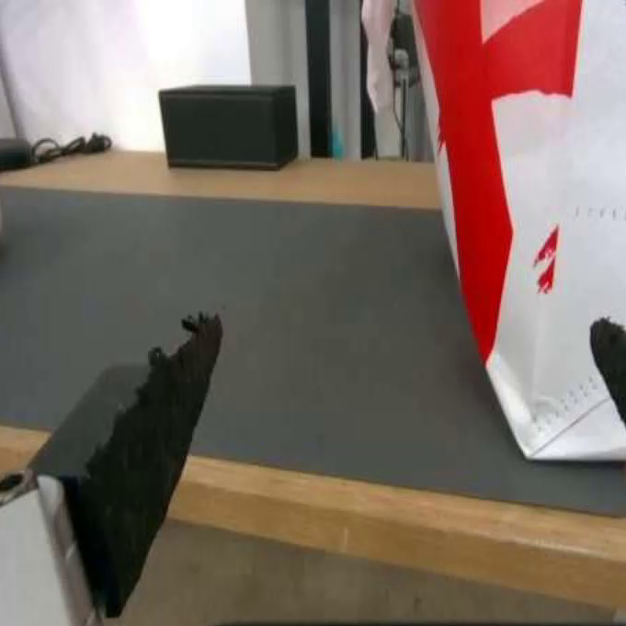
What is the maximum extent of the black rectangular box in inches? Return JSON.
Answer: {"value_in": 8.8}
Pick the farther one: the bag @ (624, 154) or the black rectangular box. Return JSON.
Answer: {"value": "black rectangular box"}
